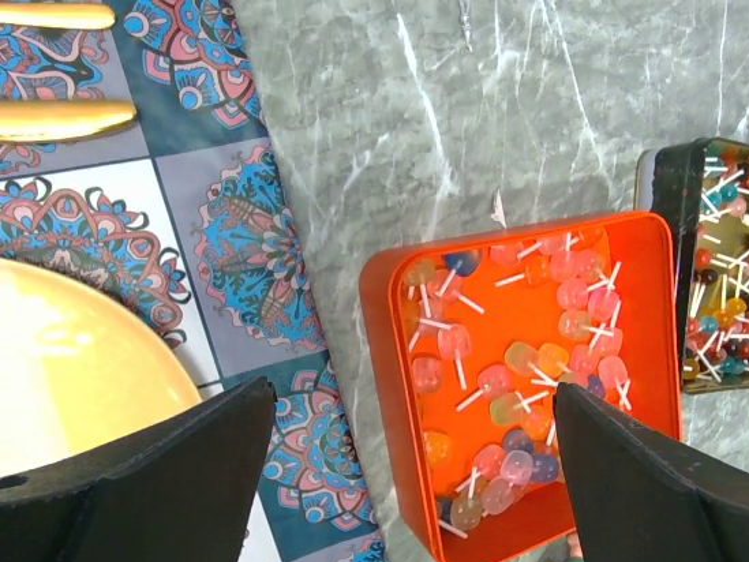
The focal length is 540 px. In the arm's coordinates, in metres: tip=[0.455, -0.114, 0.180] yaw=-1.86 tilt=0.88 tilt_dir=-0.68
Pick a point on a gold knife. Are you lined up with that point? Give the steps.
Gold knife: pixel (29, 122)
Going straight down, the gripper lands at: (306, 339)
Error right in the picture ≈ -0.119 m
Error up in the picture ≈ 0.099 m
Picture right, in the arm's axes = (cos(yaw), sin(yaw)) = (cos(-1.86), sin(-1.86)) = (-0.285, -0.958)
Picture up, in the arm's axes = (-sin(yaw), cos(yaw)) = (0.958, -0.285)
Move = error right × picture right + error up × picture up = -0.119 × (-0.285, -0.958) + 0.099 × (0.958, -0.285) = (0.129, 0.086) m
New position = tip + move = (0.455, -0.114) + (0.129, 0.086) = (0.584, -0.028) m
Distance to move = √(0.129² + 0.086²) = 0.155 m
Lined up (within 0.02 m)? 0.155 ≥ 0.02, so no
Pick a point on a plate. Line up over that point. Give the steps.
Plate: pixel (89, 375)
Going straight down, the gripper lands at: (306, 339)
Error right in the picture ≈ -0.102 m
Error up in the picture ≈ -0.014 m
Picture right, in the arm's axes = (cos(yaw), sin(yaw)) = (cos(-1.86), sin(-1.86)) = (-0.285, -0.958)
Picture up, in the arm's axes = (-sin(yaw), cos(yaw)) = (0.958, -0.285)
Move = error right × picture right + error up × picture up = -0.102 × (-0.285, -0.958) + (-0.014) × (0.958, -0.285) = (0.016, 0.102) m
New position = tip + move = (0.455, -0.114) + (0.016, 0.102) = (0.471, -0.012) m
Distance to move = √(0.016² + 0.102²) = 0.103 m
Lined up to begin with (within 0.02 m)? 0.103 ≥ 0.02, so no
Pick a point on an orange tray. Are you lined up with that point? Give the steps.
Orange tray: pixel (523, 313)
Going straight down, the gripper lands at: (306, 339)
Error right in the picture ≈ 0.142 m
Error up in the picture ≈ 0.013 m
Picture right, in the arm's axes = (cos(yaw), sin(yaw)) = (cos(-1.86), sin(-1.86)) = (-0.285, -0.958)
Picture up, in the arm's axes = (-sin(yaw), cos(yaw)) = (0.958, -0.285)
Move = error right × picture right + error up × picture up = 0.142 × (-0.285, -0.958) + 0.013 × (0.958, -0.285) = (-0.028, -0.140) m
New position = tip + move = (0.455, -0.114) + (-0.028, -0.140) = (0.427, -0.254) m
Distance to move = √((-0.028)² + (-0.140)²) = 0.143 m
Lined up (within 0.02 m)? 0.143 ≥ 0.02, so no
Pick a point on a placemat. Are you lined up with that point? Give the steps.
Placemat: pixel (165, 212)
Going straight down, the gripper lands at: (306, 339)
Error right in the picture ≈ -0.067 m
Error up in the picture ≈ 0.065 m
Picture right, in the arm's axes = (cos(yaw), sin(yaw)) = (cos(-1.86), sin(-1.86)) = (-0.285, -0.958)
Picture up, in the arm's axes = (-sin(yaw), cos(yaw)) = (0.958, -0.285)
Move = error right × picture right + error up × picture up = -0.067 × (-0.285, -0.958) + 0.065 × (0.958, -0.285) = (0.081, 0.046) m
New position = tip + move = (0.455, -0.114) + (0.081, 0.046) = (0.536, -0.068) m
Distance to move = √(0.081² + 0.046²) = 0.093 m
Lined up (within 0.02 m)? 0.093 ≥ 0.02, so no
